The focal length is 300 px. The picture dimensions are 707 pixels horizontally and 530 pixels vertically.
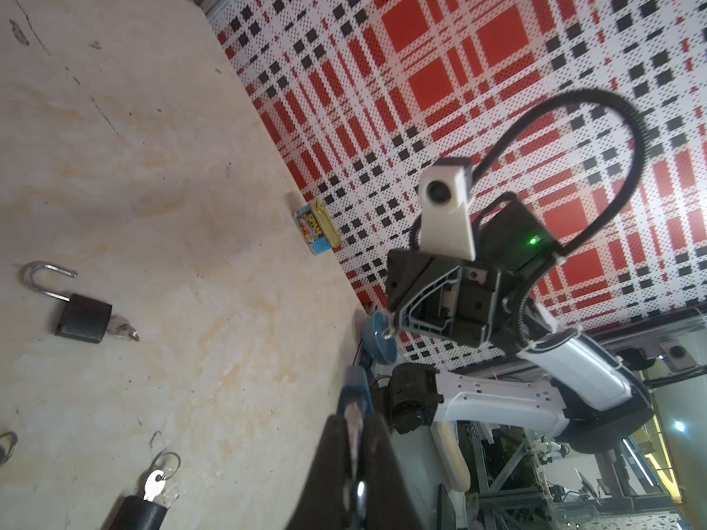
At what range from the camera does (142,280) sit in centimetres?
29.6

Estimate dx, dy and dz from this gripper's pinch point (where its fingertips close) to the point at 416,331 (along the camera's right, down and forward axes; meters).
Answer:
(0.049, -0.003, 0.133)

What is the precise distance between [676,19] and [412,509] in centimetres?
79.4

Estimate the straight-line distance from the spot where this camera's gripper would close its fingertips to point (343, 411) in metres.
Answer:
0.007

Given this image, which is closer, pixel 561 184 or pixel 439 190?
pixel 439 190

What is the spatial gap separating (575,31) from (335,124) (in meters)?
0.462

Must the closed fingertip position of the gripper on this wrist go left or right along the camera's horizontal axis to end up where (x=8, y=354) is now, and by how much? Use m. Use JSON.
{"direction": "left", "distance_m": 0.232}

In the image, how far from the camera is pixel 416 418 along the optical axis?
43.5cm

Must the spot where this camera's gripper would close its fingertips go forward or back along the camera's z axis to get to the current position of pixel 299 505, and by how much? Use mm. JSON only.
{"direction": "back", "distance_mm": 33}

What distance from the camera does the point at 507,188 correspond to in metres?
0.635

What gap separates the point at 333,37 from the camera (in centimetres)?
60.4

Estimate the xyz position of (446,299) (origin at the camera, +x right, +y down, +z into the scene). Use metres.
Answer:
(0.079, 0.027, 0.253)

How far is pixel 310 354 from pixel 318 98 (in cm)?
50.5

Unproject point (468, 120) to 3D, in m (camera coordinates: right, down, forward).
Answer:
(0.235, -0.275, 0.604)

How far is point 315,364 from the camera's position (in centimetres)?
48.8

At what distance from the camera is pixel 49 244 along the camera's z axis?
0.242 meters

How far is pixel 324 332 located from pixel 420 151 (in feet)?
1.345

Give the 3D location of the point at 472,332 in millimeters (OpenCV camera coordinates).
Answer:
(101, 54, 254)

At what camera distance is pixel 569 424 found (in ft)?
1.442

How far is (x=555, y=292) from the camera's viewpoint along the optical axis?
695 millimetres

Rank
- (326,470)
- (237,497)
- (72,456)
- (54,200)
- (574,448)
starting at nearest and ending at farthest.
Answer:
(326,470), (72,456), (54,200), (237,497), (574,448)

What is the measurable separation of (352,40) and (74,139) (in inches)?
20.25

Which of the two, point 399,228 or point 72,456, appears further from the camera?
point 399,228

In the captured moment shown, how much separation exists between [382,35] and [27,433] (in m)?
0.707

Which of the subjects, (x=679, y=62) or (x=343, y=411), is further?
(x=679, y=62)

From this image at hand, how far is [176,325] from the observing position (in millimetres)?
310

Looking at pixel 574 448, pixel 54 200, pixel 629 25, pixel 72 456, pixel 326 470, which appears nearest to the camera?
pixel 326 470
